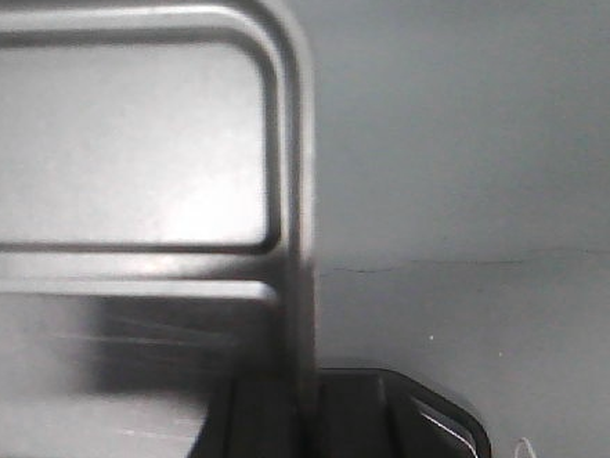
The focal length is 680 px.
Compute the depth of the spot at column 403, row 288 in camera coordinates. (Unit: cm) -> Close to 101.3 cm.
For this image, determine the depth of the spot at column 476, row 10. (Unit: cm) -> About 92.3 cm from the camera.
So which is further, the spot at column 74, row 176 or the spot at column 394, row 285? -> The spot at column 394, row 285 is more distant.
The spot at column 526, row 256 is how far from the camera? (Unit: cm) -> It's about 92.8 cm away.
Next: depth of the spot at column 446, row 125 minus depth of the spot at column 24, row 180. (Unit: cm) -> 80.4 cm behind.
